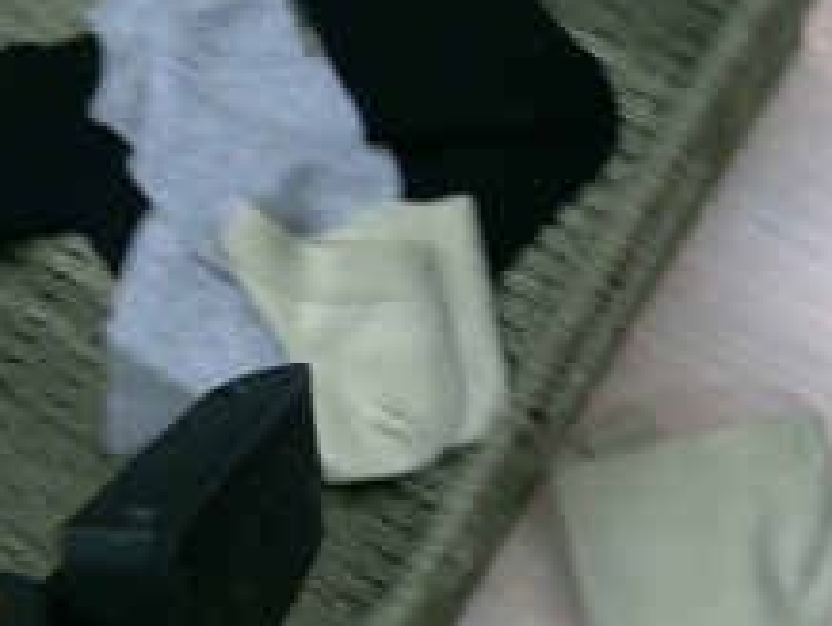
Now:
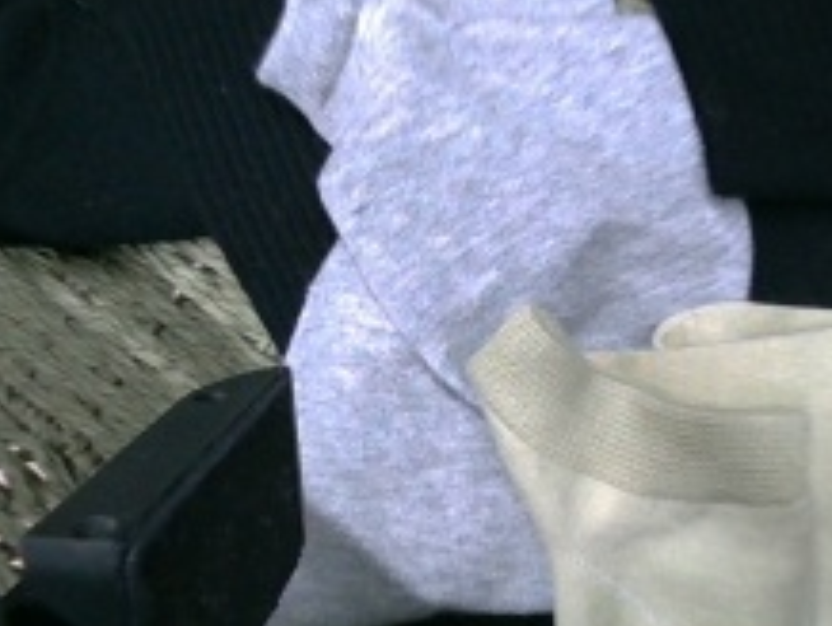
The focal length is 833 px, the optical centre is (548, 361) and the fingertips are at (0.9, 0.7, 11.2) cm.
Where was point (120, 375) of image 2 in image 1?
[21, 331]
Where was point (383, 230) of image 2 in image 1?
[169, 184]
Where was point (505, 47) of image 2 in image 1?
[238, 83]
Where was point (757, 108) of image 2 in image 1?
[388, 96]
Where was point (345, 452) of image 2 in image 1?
[159, 321]
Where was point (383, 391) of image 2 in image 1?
[177, 277]
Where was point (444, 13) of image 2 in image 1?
[202, 70]
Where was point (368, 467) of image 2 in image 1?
[174, 328]
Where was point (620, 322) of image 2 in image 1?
[319, 221]
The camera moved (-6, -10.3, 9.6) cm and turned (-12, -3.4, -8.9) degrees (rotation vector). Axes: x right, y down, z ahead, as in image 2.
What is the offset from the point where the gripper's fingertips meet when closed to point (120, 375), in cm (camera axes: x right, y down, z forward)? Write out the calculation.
In image 1: (21, 331)
Lens distortion: small
Without the rotation = (21, 331) rotated by (12, 3.4, 8.9) degrees = (93, 78)
Shift in y = 78 - 375 = -297 px
Pixels from centre = 78 - 361 = -283 px
Depth = (focal length * move down - pixels from centre * move ahead) / shift = (833 * (-10.3) - (-283) * 9.6) / (-297) = (-8579.9 - (-2716.8)) / (-297) = -5863.1 / (-297) = 19.7 cm
Right of the camera = (x - centre x) * depth / focal length = (120 - 548) * 19.7 / 833 = -10.1 cm
Down from the camera = (y - centre y) * depth / focal length = (375 - 361) * 19.7 / 833 = 0.3 cm
Offset = (right, down, depth) - fingertips = (-10.1, 0.3, 19.7) - (0.9, 0.7, 11.2) = (-11.0, -0.4, 8.5) cm
Between the fingers? no
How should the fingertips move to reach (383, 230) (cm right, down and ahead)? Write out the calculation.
In image 1: (169, 184)
Lens distortion: small
Without the rotation = (169, 184) rotated by (12, 3.4, 8.9) degrees = (248, -60)
Shift in y = -60 - 230 = -290 px
Pixels from centre = -60 - 361 = -421 px
Depth = (focal length * move down - pixels from centre * move ahead) / shift = (833 * (-10.3) - (-421) * 9.6) / (-290) = (-8579.9 - (-4041.6)) / (-290) = -4538.3 / (-290) = 15.6 cm
Right of the camera = (x - centre x) * depth / focal length = (383 - 548) * 15.6 / 833 = -3.1 cm
Down from the camera = (y - centre y) * depth / focal length = (230 - 361) * 15.6 / 833 = -2.5 cm
Offset = (right, down, depth) - fingertips = (-3.1, -2.5, 15.6) - (0.9, 0.7, 11.2) = (-4.0, -3.2, 4.4) cm
Between the fingers? no
